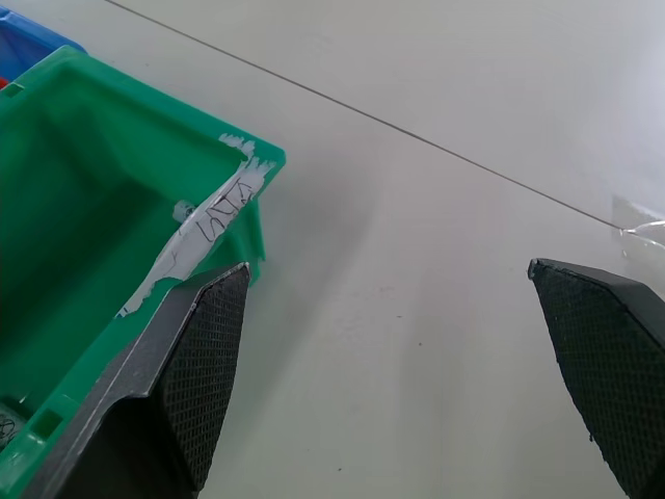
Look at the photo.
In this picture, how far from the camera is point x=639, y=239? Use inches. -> About 9.1in
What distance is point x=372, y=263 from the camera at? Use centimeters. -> About 21.0cm
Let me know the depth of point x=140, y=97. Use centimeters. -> About 17.0cm
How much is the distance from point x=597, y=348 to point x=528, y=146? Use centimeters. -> About 21.7cm
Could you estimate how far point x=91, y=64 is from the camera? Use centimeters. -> About 17.7cm
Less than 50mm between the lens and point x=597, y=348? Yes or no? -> No
